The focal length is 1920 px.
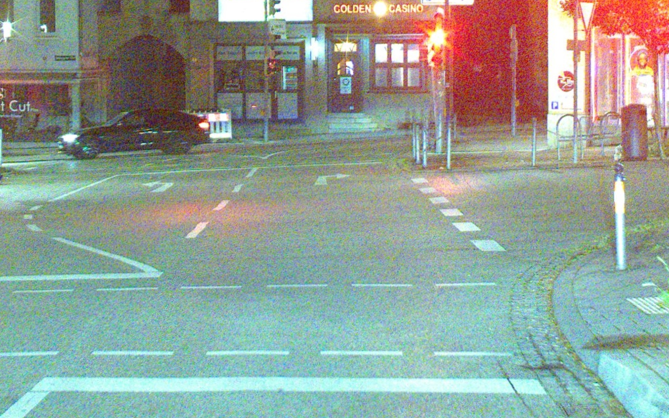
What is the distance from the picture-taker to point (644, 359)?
1067 centimetres

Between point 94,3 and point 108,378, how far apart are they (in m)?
58.1

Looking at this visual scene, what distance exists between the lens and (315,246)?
67.3 ft

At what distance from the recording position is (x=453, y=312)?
14.2 m

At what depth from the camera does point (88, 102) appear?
70.1 m

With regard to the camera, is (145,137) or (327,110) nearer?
(145,137)

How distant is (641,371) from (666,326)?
273cm

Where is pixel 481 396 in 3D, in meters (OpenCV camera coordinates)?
(0.79, 1.00, 10.37)

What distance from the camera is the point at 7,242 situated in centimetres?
2229

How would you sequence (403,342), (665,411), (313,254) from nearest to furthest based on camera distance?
(665,411) → (403,342) → (313,254)

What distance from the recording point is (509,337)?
12.9 m

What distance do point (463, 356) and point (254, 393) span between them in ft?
6.60

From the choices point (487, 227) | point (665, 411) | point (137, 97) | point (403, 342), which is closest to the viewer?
point (665, 411)

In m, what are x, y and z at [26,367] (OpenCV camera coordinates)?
(-1.82, 0.93, 11.36)

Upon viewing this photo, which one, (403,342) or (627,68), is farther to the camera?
(627,68)

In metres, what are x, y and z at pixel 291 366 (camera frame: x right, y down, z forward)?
(-0.26, 0.93, 11.49)

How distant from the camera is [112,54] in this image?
69.5 meters

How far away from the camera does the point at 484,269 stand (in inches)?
690

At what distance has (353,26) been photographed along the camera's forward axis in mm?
68949

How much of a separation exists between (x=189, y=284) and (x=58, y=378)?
225 inches

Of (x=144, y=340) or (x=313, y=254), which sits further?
(x=313, y=254)

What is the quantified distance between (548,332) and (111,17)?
5770 centimetres

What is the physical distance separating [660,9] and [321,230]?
16.9m
